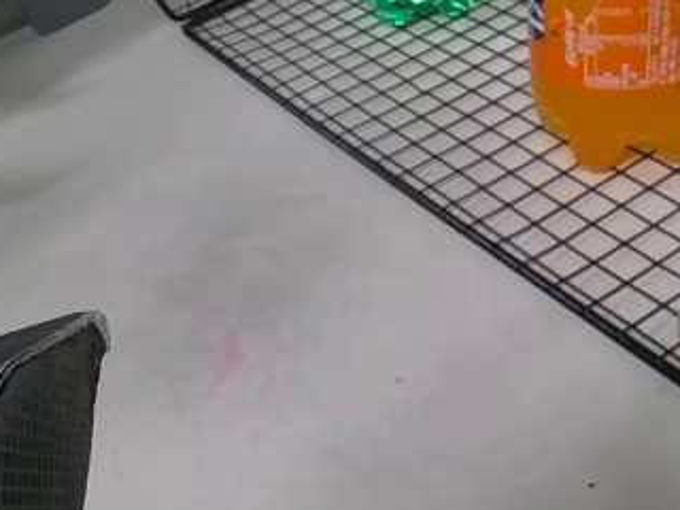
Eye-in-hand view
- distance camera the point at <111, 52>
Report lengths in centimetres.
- 40.4 cm
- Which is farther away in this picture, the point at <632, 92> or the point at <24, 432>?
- The point at <632, 92>
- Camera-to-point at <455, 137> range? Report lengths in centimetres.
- 30.0 cm
